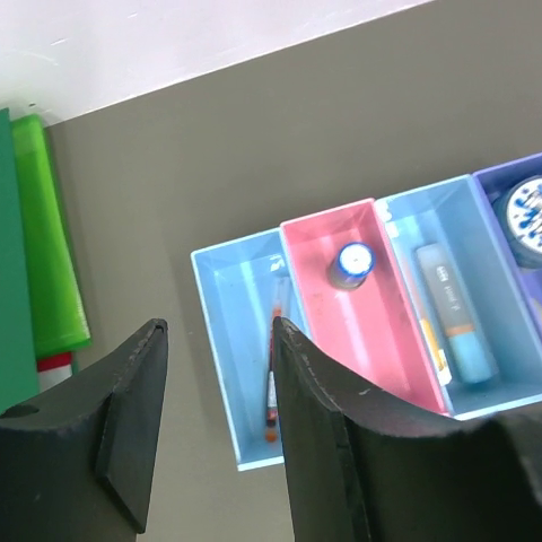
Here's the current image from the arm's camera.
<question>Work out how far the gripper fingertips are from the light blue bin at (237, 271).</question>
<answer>26.2 centimeters</answer>
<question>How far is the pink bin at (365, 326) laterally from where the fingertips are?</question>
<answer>12.9 centimeters right</answer>
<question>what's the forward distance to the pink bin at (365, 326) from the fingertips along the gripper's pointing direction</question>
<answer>13.0 centimeters</answer>
